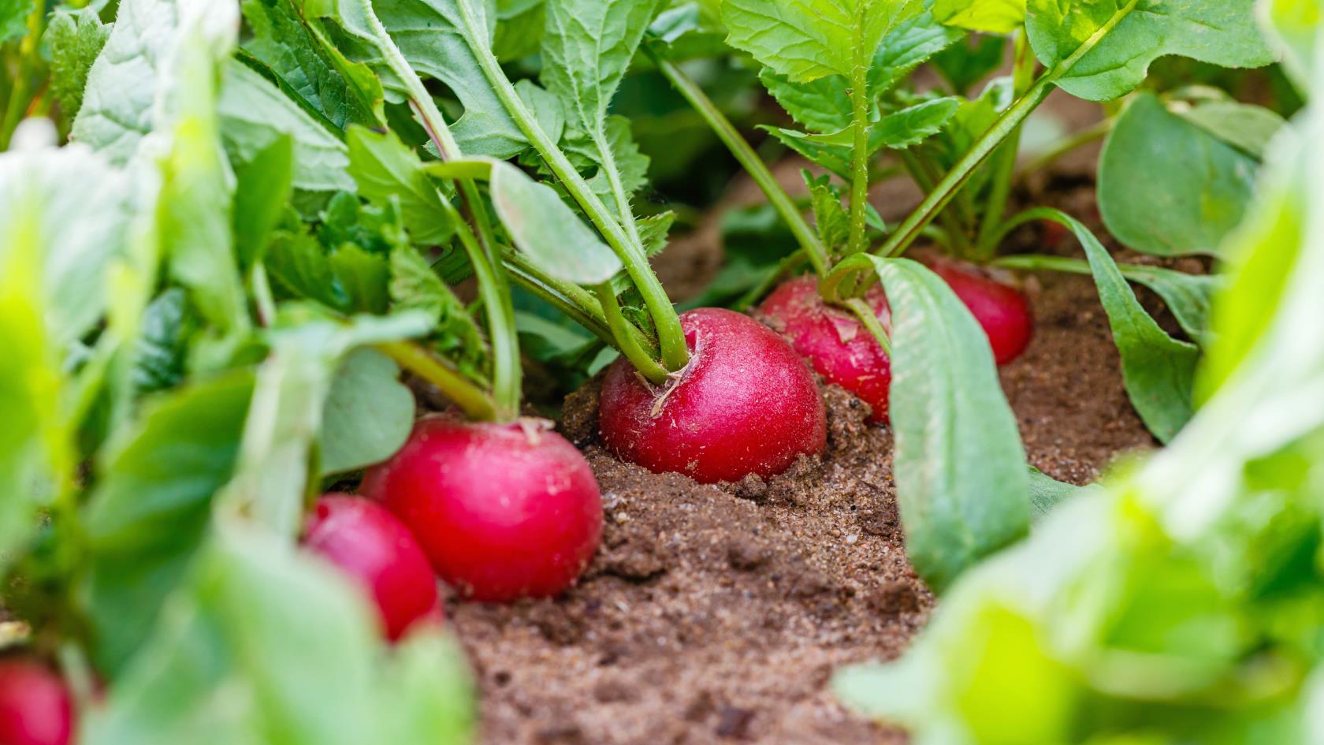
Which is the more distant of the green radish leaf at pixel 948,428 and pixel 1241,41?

Pixel 1241,41.

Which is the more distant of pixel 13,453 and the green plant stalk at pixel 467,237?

The green plant stalk at pixel 467,237.

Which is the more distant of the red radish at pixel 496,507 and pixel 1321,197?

The red radish at pixel 496,507.

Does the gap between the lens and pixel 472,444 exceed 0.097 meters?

Yes.

